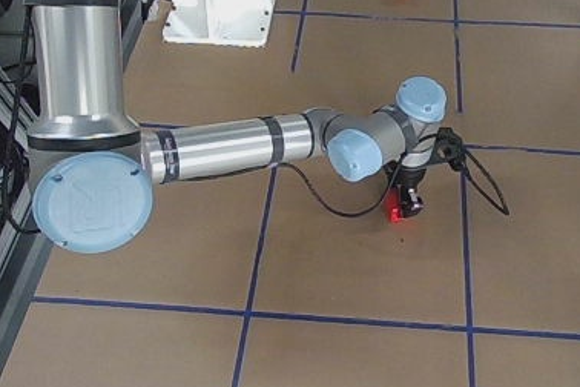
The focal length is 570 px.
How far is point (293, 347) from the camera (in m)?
0.988
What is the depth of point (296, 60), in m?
1.388
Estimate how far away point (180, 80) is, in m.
1.350
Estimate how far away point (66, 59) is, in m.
0.585
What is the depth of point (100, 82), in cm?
60.1
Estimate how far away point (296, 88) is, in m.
1.335
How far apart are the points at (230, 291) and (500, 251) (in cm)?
51.7
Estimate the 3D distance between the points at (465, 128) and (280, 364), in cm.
63.5
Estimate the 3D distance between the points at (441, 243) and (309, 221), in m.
0.263
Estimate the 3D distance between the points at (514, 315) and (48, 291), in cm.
85.6
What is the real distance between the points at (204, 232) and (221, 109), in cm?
31.6
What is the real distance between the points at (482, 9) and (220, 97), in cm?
71.7
